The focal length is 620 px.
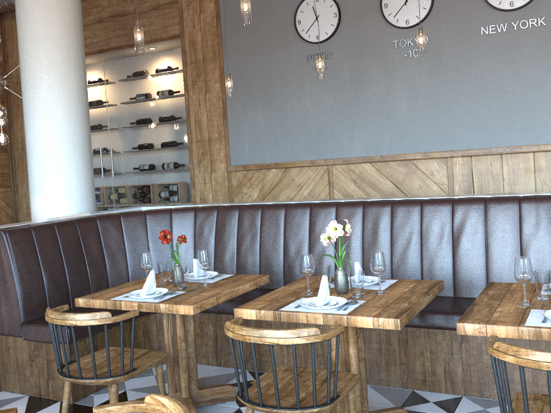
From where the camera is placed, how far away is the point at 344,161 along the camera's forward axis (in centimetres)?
682

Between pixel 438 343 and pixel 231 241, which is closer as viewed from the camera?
pixel 438 343

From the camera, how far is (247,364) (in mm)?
4514

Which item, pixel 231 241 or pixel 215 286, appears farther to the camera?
pixel 231 241

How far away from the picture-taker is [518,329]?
2.51m

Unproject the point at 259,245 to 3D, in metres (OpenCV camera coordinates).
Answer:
(-0.13, 0.31, 4.91)

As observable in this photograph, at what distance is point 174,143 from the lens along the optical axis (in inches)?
316

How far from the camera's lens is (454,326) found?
3.76 metres

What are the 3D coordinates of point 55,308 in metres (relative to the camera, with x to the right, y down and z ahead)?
(-1.17, 0.54, 3.29)

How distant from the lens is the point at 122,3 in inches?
321

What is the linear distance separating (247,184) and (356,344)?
4.45 meters

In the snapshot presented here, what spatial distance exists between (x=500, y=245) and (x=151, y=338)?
2.60m

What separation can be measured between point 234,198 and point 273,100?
51.6 inches

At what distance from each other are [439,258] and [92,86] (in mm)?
6058

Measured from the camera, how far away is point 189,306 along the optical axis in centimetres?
326

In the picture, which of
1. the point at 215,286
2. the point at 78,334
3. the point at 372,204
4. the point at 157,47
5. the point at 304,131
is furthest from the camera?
the point at 157,47

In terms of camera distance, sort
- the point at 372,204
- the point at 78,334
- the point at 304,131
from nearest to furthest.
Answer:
1. the point at 78,334
2. the point at 372,204
3. the point at 304,131

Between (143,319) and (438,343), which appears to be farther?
(143,319)

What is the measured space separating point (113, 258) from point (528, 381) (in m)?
3.14

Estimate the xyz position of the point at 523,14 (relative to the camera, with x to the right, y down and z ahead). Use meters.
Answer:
(2.39, -1.85, 5.91)

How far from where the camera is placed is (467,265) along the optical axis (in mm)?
4147

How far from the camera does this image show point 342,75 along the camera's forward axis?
22.4 ft

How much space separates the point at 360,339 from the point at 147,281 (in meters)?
1.25
